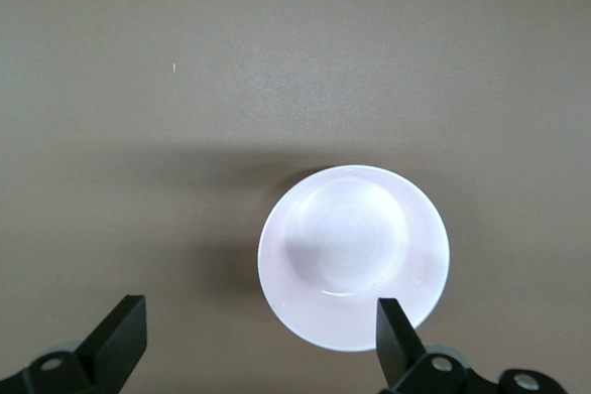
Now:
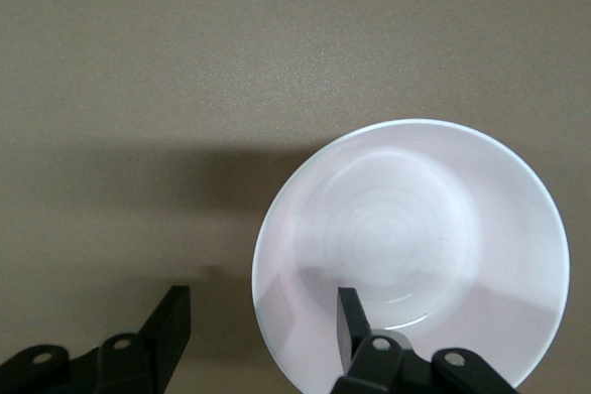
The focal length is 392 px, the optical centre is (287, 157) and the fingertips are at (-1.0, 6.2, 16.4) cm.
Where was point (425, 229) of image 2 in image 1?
[372, 228]
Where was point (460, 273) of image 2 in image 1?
[395, 257]
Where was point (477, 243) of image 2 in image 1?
[404, 237]
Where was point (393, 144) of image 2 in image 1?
[349, 174]
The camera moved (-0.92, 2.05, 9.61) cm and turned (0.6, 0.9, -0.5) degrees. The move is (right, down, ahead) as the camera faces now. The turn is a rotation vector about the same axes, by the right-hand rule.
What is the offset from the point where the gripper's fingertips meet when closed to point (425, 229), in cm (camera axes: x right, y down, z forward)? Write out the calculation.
Match in image 1: (372, 228)
Lens distortion: small
With the camera's turn undone = (372, 228) rotated by (-0.6, -0.9, 0.5) degrees = (365, 233)
Parallax in x = 365 - 425 = -60 px
Pixels from centre = 365 - 287 = 78 px
Depth = (focal length × move right - pixels from centre × move ahead) / parallax = (392 × (-0.92) - 78 × 9.61) / (-60) = (-360.64 - 749.58) / (-60) = -1110.22 / (-60) = 18.5 cm
Right of the camera = (x - centre x) × depth / focal length = (425 - 287) × 18.5 / 392 = 6.5 cm
Down from the camera = (y - centre y) × depth / focal length = (229 - 157) × 18.5 / 392 = 3.4 cm
Offset = (right, down, depth) - fingertips = (6.5, 3.4, 18.5) - (-1.0, 6.2, 16.4) = (7.5, -2.8, 2.1) cm
Would the fingertips close on that exact spot? no
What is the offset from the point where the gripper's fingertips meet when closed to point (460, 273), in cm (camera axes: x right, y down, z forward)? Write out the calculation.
Match in image 1: (395, 257)
Lens distortion: small
With the camera's turn undone = (395, 257) rotated by (-0.6, -0.9, 0.5) degrees = (388, 262)
Parallax in x = 388 - 460 = -72 px
Pixels from centre = 388 - 287 = 101 px
Depth = (focal length × move right - pixels from centre × move ahead) / parallax = (392 × (-0.92) - 101 × 9.61) / (-72) = (-360.64 - 970.61) / (-72) = -1331.25 / (-72) = 18.5 cm
Right of the camera = (x - centre x) × depth / focal length = (460 - 287) × 18.5 / 392 = 8.2 cm
Down from the camera = (y - centre y) × depth / focal length = (273 - 157) × 18.5 / 392 = 5.5 cm
Offset = (right, down, depth) - fingertips = (8.2, 5.5, 18.5) - (-1.0, 6.2, 16.4) = (9.2, -0.7, 2.1) cm
Would the fingertips close on that exact spot? no
